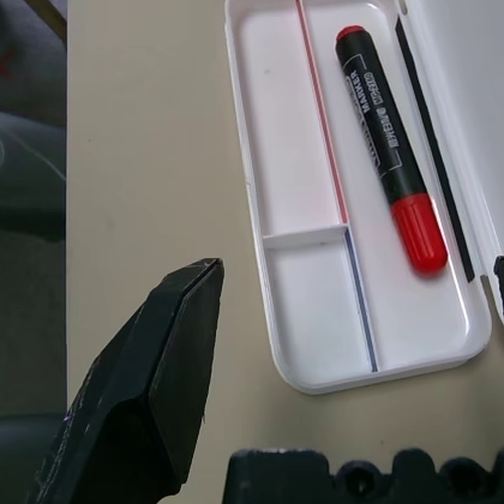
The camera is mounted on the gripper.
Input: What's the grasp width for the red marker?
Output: 1.8 cm
